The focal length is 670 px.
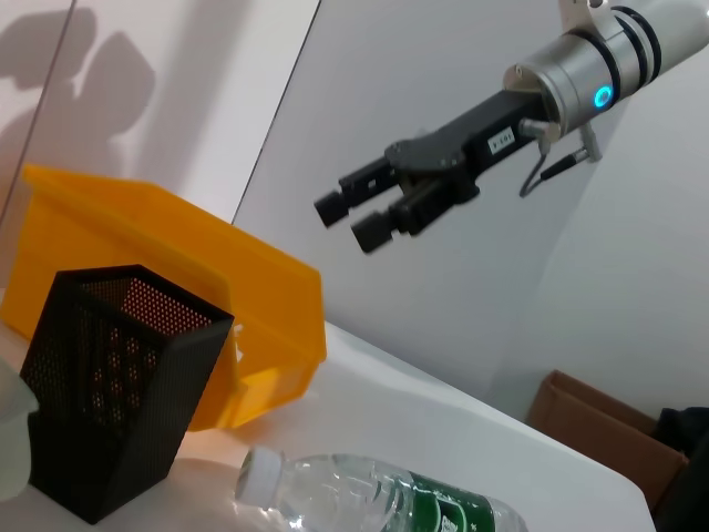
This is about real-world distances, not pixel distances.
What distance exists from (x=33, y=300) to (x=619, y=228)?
2.473 meters

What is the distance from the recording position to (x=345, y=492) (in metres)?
0.393

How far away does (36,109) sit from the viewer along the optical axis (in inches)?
19.95

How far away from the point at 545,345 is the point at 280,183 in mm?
2060

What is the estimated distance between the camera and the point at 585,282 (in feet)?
8.710

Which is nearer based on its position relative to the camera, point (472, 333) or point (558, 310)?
point (472, 333)

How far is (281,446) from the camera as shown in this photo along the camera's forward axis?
1.678ft

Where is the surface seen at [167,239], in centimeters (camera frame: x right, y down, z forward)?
(-15.5, -2.6, 58.4)

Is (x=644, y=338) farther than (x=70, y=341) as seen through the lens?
Yes

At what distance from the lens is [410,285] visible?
2.882 ft

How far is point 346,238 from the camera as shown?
2.930 ft

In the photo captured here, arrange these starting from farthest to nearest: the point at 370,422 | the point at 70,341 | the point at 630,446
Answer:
1. the point at 630,446
2. the point at 370,422
3. the point at 70,341

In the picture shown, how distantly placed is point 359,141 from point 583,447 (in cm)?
198.6

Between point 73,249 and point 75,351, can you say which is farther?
point 73,249

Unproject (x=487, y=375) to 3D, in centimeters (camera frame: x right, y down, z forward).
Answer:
(18.1, 13.6, 87.2)

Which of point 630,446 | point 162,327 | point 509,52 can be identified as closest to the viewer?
point 162,327

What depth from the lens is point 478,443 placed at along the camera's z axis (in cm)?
68.7

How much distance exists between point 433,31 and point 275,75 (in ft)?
0.668

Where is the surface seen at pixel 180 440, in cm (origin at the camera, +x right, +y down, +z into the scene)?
(-9.9, 10.2, 40.4)

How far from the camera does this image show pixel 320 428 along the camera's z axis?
1.868ft

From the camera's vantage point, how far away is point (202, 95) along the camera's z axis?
0.712 m

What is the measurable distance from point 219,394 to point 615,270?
97.28 inches

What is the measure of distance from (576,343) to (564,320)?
10.2 cm
